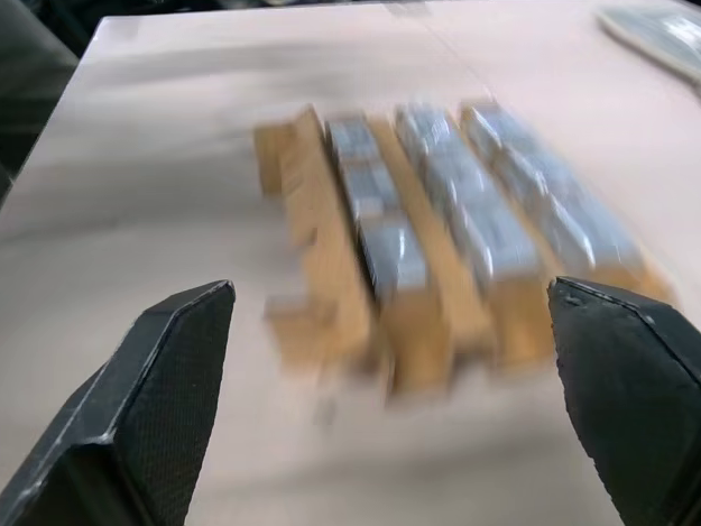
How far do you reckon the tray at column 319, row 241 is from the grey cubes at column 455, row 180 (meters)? 0.078 meters
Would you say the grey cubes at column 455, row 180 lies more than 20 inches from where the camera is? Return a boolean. False
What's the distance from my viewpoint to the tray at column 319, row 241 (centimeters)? 21.0 centimeters
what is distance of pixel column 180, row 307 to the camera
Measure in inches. 3.0 inches
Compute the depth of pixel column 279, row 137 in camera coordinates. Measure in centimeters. 27.6 centimeters
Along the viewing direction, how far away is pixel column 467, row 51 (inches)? 18.5 inches
